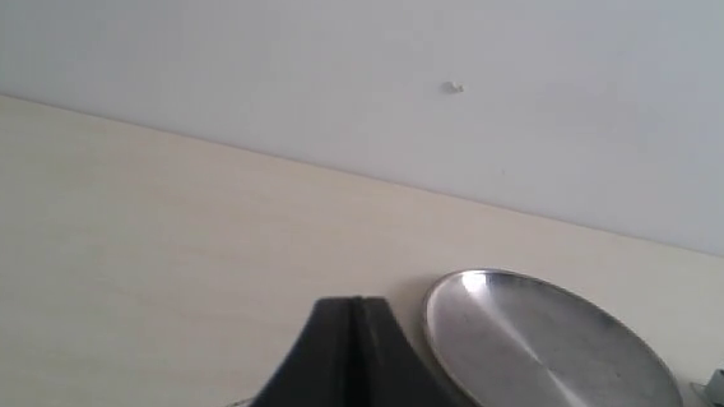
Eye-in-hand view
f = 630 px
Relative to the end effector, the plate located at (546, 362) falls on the right.
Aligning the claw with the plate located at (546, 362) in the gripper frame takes 15.1 centimetres right and 23.5 centimetres down.
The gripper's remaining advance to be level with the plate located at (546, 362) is 30.6 centimetres.
